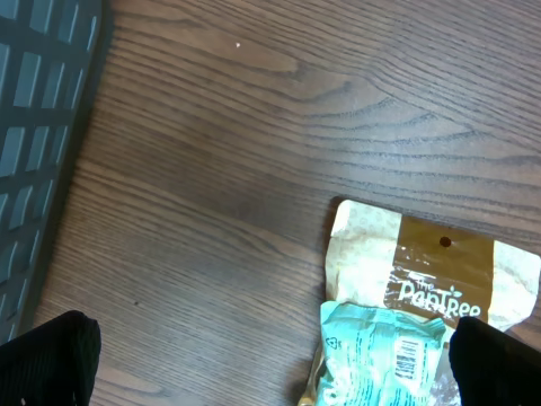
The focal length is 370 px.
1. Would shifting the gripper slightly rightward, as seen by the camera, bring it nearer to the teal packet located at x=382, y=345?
yes
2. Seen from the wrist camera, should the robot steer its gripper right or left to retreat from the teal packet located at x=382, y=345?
left
